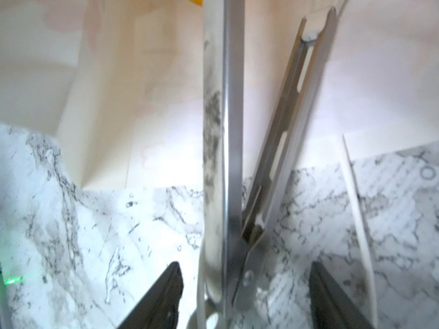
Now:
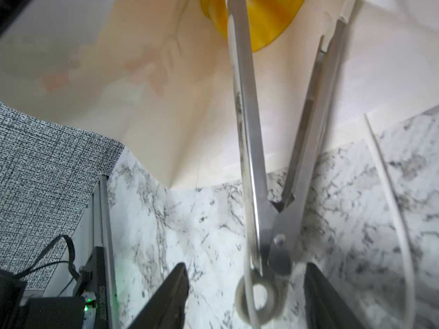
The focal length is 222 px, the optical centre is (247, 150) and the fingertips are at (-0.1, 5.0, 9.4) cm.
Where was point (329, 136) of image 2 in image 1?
[303, 150]
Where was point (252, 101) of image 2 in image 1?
[237, 111]
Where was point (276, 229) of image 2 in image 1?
[246, 265]
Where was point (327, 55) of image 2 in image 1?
[315, 51]
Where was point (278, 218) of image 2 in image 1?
[248, 254]
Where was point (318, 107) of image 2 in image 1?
[299, 116]
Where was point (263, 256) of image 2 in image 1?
[228, 292]
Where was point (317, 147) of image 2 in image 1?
[292, 162]
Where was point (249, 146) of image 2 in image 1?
[226, 175]
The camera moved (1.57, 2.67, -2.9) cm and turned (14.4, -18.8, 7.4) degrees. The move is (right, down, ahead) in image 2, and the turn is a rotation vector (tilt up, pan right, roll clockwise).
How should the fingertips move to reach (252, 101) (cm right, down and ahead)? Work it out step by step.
In image 1: (237, 111)
Lens distortion: small
Corrected for the turn = (237, 111) rotated by (-14.4, 18.8, -7.4) degrees = (310, 164)
Shift in y = 164 - 101 = 63 px
Pixels from centre = 164 - 150 = 14 px
Depth = (focal length * move down - pixels from centre * move ahead) / shift = (222 * 2.67 - 14 * (-2.9)) / 63 = (592.74 - (-40.6)) / 63 = 633.34 / 63 = 10.1 cm
Right of the camera = (x - centre x) * depth / focal length = (252 - 247) * 10.1 / 222 = 0.2 cm
Down from the camera = (y - centre y) * depth / focal length = (101 - 150) * 10.1 / 222 = -2.2 cm
Offset = (right, down, depth) - fingertips = (0.2, -2.2, 10.1) - (-0.1, 5.0, 9.4) = (0.3, -7.2, 0.7) cm
Between the fingers? no
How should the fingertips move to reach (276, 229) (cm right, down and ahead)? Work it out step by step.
In image 1: (246, 265)
Lens distortion: small
Corrected for the turn = (246, 265) rotated by (-14.4, 18.8, -7.4) degrees = (353, 355)
Shift in y = 355 - 229 = 126 px
Pixels from centre = 355 - 150 = 205 px
Depth = (focal length * move down - pixels from centre * move ahead) / shift = (222 * 2.67 - 205 * (-2.9)) / 126 = (592.74 - (-594.5)) / 126 = 1187.24 / 126 = 9.4 cm
Right of the camera: about 1.2 cm
Down from the camera: about 3.2 cm
Offset = (right, down, depth) - fingertips = (1.2, 3.2, 9.4) - (-0.1, 5.0, 9.4) = (1.3, -1.8, 0.0) cm
Between the fingers? maybe
